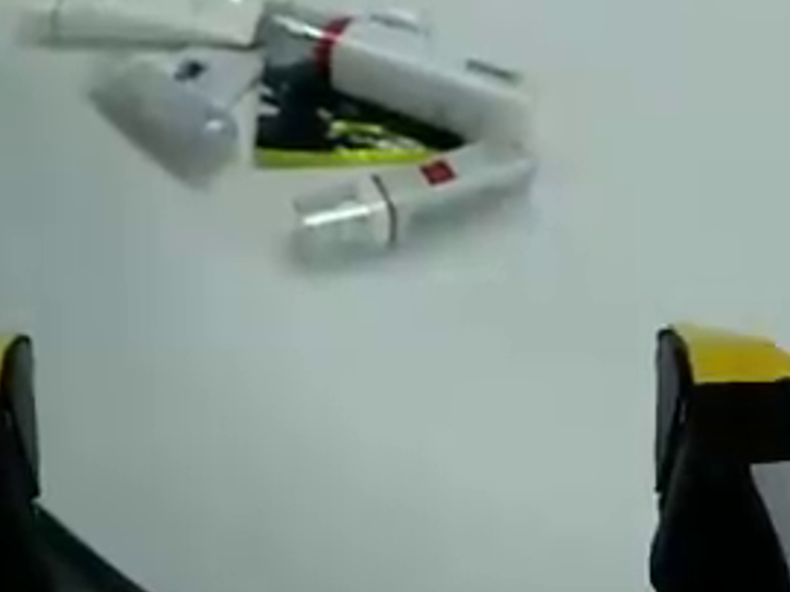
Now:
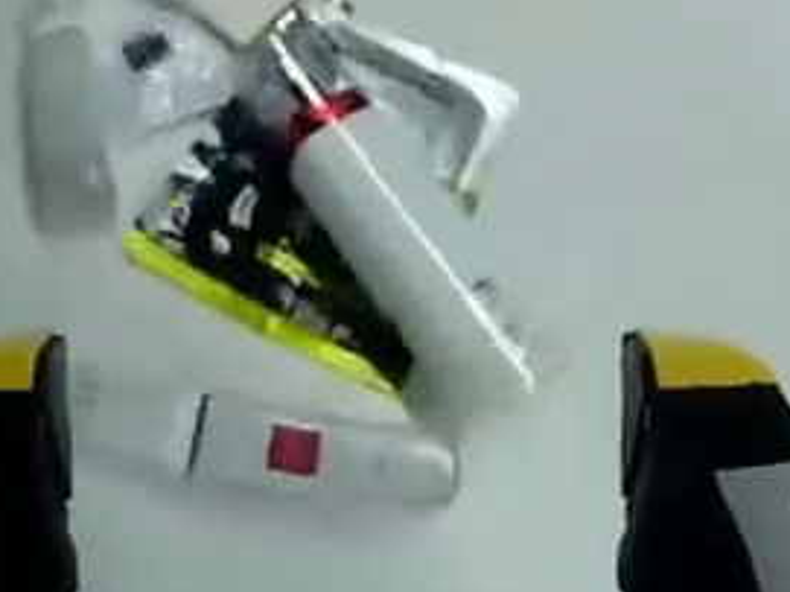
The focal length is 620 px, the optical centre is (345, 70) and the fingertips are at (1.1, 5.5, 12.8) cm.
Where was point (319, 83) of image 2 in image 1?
[316, 24]
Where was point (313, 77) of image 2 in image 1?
[310, 23]
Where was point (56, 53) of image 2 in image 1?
[145, 79]
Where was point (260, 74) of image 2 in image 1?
[272, 51]
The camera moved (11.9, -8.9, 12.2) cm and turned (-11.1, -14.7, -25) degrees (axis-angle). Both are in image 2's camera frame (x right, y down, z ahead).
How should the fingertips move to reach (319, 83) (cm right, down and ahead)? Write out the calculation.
Same point in image 1: (316, 24)
Lens distortion: small
Without the rotation = (316, 24) rotated by (11.1, 14.7, 25) degrees = (525, -72)
Parallax in x = 525 - 319 = 206 px
Pixels from centre = 525 - 345 = 180 px
Depth = (focal length * move right - pixels from centre * move ahead) / parallax = (620 * 11.9 - 180 * 12.2) / 206 = (7378 - 2196) / 206 = 5182 / 206 = 25.2 cm
Right of the camera = (x - centre x) * depth / focal length = (319 - 345) * 25.2 / 620 = -1.1 cm
Down from the camera = (y - centre y) * depth / focal length = (83 - 70) * 25.2 / 620 = 0.5 cm
From the fingertips = (right, down, depth) - fingertips = (-1.1, 0.5, 25.2) - (1.1, 5.5, 12.8) = (-2.2, -5.0, 12.4) cm
If I closed now, would that point be between the fingertips? no
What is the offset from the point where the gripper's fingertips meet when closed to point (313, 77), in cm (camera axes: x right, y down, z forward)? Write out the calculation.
Same point in image 1: (310, 23)
Lens distortion: small
Without the rotation = (310, 23) rotated by (11.1, 14.7, 25) degrees = (520, -76)
Parallax in x = 520 - 313 = 207 px
Pixels from centre = 520 - 345 = 175 px
Depth = (focal length * move right - pixels from centre * move ahead) / parallax = (620 * 11.9 - 175 * 12.2) / 207 = (7378 - 2135) / 207 = 5243 / 207 = 25.3 cm
Right of the camera = (x - centre x) * depth / focal length = (313 - 345) * 25.3 / 620 = -1.3 cm
Down from the camera = (y - centre y) * depth / focal length = (77 - 70) * 25.3 / 620 = 0.3 cm
From the fingertips = (right, down, depth) - fingertips = (-1.3, 0.3, 25.3) - (1.1, 5.5, 12.8) = (-2.4, -5.2, 12.5) cm
If I closed now, would that point be between the fingertips? no
